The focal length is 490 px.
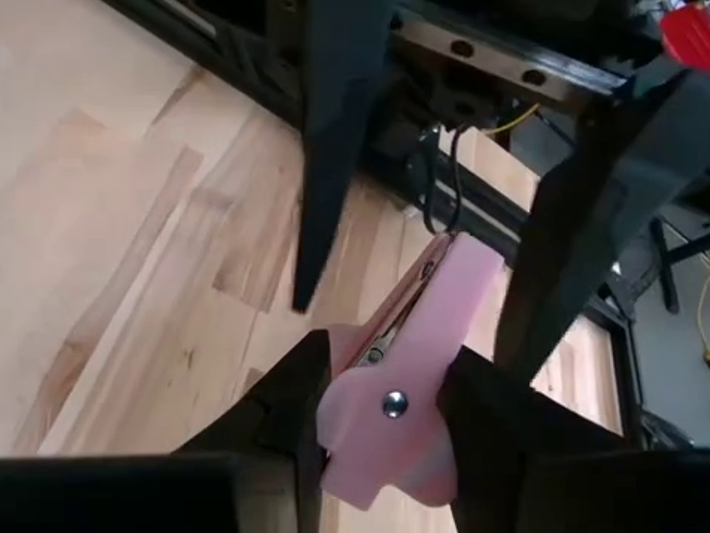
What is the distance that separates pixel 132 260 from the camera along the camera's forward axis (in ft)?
0.942

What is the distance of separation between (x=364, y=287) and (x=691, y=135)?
290 millimetres

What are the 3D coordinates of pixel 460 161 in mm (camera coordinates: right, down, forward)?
(114, -114, 531)

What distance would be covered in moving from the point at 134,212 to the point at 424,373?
0.270 m

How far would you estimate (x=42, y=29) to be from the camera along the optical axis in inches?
12.49

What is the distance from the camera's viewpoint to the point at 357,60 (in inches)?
4.01

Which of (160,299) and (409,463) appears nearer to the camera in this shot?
(409,463)

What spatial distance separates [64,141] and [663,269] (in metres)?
2.722

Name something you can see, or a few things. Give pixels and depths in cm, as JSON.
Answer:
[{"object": "pink staple remover", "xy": [404, 388], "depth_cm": 8.3}]

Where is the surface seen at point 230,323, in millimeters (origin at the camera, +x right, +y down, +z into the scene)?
(-81, 37, 308)

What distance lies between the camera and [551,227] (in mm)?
118

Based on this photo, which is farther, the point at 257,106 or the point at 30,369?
the point at 257,106

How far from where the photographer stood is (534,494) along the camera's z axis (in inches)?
2.25

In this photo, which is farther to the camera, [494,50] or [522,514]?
[494,50]

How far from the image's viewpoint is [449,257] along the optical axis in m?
0.094

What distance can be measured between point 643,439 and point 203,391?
44.1cm

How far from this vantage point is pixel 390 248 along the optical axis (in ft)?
1.390

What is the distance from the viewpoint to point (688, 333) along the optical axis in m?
2.324
